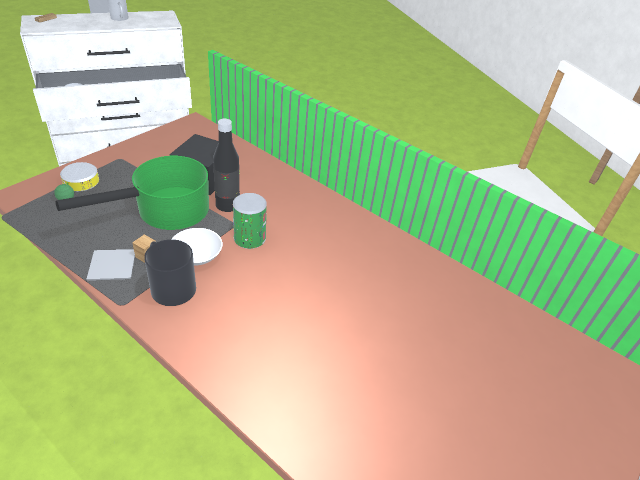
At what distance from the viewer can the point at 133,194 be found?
1.148 metres

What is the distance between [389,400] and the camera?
0.922 meters

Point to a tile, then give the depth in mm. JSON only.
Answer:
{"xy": [111, 264], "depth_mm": 1098}

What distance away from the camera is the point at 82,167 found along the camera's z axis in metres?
1.292

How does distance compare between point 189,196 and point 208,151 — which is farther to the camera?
point 208,151

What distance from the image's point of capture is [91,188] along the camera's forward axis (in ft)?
4.227

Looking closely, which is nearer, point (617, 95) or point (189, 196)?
point (189, 196)

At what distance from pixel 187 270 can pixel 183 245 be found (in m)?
0.064

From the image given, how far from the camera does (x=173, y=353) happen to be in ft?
3.131

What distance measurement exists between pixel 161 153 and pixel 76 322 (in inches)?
28.16

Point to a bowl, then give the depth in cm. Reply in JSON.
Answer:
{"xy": [201, 244], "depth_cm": 116.7}

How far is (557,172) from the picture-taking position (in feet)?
8.973

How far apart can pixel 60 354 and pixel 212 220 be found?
81.3cm

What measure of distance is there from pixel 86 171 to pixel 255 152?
44.9 centimetres

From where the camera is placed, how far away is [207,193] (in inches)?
48.29

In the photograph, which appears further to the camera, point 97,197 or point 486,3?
point 486,3

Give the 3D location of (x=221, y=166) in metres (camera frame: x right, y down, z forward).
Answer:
(-0.226, -0.168, 1.183)

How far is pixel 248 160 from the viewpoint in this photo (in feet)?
4.747

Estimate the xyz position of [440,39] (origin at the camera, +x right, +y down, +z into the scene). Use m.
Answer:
(0.941, -1.565, 4.034)
